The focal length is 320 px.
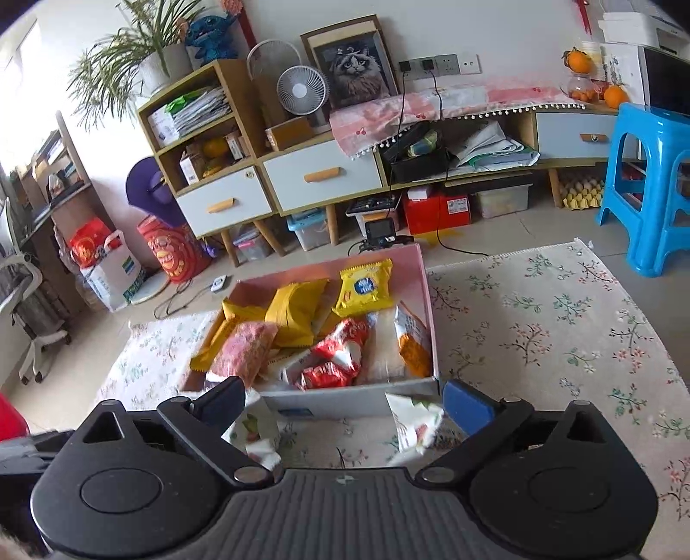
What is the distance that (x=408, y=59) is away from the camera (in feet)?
2.989

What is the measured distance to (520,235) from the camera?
36.70 inches

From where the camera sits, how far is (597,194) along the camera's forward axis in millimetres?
916

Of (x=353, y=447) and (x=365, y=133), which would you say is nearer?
(x=353, y=447)

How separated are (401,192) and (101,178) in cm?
160.0

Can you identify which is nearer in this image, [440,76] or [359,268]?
[359,268]

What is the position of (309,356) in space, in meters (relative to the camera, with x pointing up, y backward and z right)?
(-0.049, -0.299, -0.035)

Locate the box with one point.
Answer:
(425, 310)

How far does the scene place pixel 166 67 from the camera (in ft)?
2.490

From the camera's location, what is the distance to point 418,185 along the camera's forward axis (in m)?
1.023

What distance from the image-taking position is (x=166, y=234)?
124.7 centimetres

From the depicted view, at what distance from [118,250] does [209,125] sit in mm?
928

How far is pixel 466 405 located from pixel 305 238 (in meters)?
1.152

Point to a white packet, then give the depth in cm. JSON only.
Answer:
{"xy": [414, 422], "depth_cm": 21.6}

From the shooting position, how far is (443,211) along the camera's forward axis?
103.4cm

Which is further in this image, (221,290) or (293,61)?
(221,290)

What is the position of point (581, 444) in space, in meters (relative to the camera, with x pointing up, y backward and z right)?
(-0.033, -0.055, 0.055)

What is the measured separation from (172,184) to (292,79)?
600 mm

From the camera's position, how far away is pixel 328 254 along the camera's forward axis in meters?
1.169
